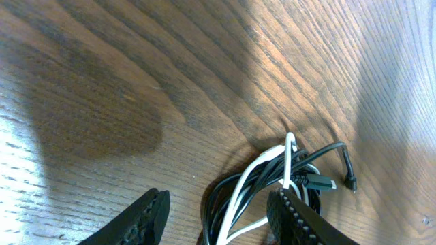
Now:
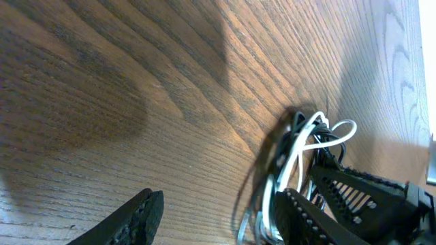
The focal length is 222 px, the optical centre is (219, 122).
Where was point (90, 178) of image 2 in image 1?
[81, 185]
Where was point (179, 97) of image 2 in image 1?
[181, 100]
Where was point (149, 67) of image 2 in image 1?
[146, 67]
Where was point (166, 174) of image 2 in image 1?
[166, 184]
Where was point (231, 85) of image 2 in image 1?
[242, 88]
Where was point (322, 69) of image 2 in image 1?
[351, 70]
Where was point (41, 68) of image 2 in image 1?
[27, 67]
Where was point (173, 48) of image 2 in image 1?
[174, 47]
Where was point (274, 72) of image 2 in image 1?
[292, 74]
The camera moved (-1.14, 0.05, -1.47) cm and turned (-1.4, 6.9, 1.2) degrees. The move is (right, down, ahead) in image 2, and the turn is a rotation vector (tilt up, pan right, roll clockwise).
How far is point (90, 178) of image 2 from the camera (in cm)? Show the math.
Same point in image 1: (81, 185)
Lens distortion: small
Without the rotation = (81, 185) rotated by (1.4, -6.9, -1.2) degrees = (43, 188)
Parallax in x = 43 - 90 = -47 px
Pixels from centre = 43 - 219 = -176 px
Depth = (focal length × move right - pixels from centre × move ahead) / parallax = (222 × (-1.14) - (-176) × (-1.47)) / (-47) = (-253.08 - 258.72) / (-47) = -511.8 / (-47) = 10.9 cm
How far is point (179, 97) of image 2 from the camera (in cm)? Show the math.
Same point in image 1: (181, 100)
Lens distortion: small
Without the rotation = (181, 100) rotated by (1.4, -6.9, -1.2) degrees = (152, 95)
Parallax in x = 152 - 179 = -27 px
Pixels from centre = 152 - 219 = -67 px
Depth = (focal length × move right - pixels from centre × move ahead) / parallax = (222 × (-1.14) - (-67) × (-1.47)) / (-27) = (-253.08 - 98.49) / (-27) = -351.57 / (-27) = 13.0 cm
